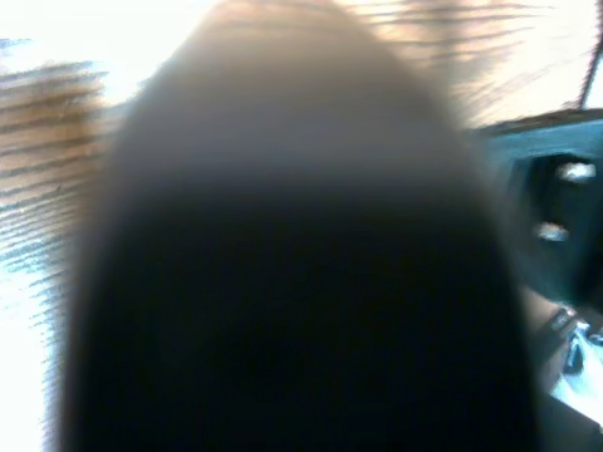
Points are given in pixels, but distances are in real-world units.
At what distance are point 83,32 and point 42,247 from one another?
6.9cm

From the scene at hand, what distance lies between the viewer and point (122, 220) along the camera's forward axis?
0.464 ft

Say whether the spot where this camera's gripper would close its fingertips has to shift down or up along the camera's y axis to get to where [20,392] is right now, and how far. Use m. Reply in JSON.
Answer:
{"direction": "down", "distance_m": 0.026}

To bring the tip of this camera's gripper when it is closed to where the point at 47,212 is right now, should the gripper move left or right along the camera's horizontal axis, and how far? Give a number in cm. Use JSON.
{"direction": "left", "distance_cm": 7.3}

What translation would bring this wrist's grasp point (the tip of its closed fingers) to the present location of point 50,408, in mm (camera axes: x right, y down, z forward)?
(-85, 35, 50)

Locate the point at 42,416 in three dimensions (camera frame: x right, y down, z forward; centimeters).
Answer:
(-9.7, 7.2, 14.4)

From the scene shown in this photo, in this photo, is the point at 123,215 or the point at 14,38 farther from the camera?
the point at 123,215

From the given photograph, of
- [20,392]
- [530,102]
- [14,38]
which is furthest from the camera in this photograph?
[530,102]

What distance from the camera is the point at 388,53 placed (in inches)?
7.78

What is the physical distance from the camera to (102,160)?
0.429 feet

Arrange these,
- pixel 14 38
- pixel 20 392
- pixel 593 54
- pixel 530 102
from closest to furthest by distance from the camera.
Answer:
pixel 14 38, pixel 20 392, pixel 530 102, pixel 593 54

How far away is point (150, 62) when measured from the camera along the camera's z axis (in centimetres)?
13.0

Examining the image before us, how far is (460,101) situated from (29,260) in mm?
233

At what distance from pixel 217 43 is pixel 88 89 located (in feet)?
0.16

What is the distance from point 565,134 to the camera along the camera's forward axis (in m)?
0.14

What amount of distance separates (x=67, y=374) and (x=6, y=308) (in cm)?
3.6

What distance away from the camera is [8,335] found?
128mm

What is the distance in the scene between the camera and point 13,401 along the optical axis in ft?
0.45

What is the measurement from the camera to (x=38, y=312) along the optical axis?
0.433 ft

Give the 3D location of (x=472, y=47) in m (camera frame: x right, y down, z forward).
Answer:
(0.096, -0.101, 0.238)

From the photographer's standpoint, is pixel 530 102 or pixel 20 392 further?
pixel 530 102

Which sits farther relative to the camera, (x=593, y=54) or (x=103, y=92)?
(x=593, y=54)

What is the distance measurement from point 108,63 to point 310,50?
0.08 meters

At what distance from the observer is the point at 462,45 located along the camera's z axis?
0.23 metres

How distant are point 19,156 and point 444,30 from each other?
20.5cm

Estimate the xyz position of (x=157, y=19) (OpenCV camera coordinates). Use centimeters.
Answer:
(-4.7, -6.7, 12.8)

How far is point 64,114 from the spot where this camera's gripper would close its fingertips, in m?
0.10
